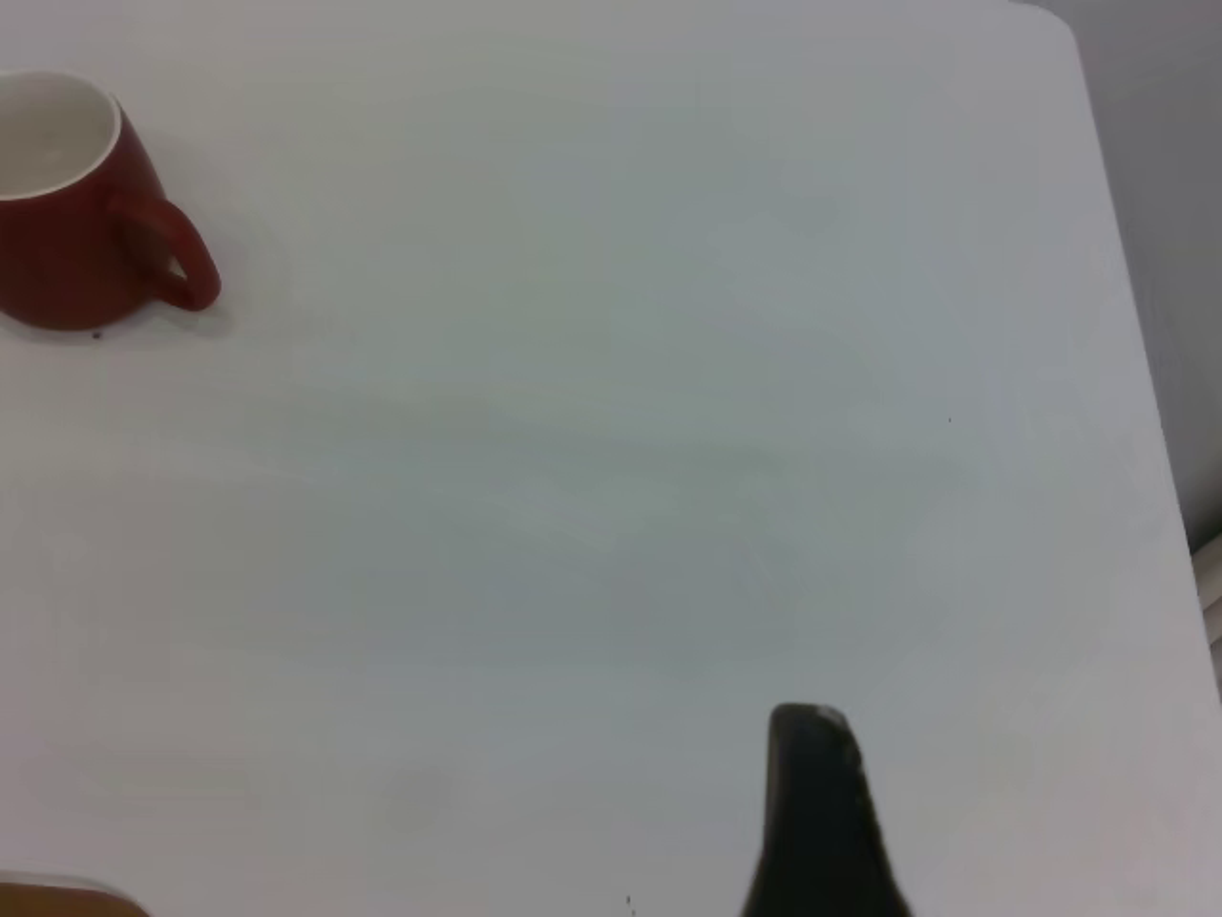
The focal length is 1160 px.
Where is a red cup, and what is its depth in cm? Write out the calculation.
Pixel: (79, 211)
Opposite edges: (110, 94), (110, 323)
Apparent size = 323 - 94 = 229 px
True size ≈ 10.4 cm
Distance from the camera = focal length · true size / apparent size = 1160 · 10.4 / 229 = 52.7 cm
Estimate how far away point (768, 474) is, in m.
0.540
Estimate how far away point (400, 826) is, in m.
0.448
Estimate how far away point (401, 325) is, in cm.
56.8
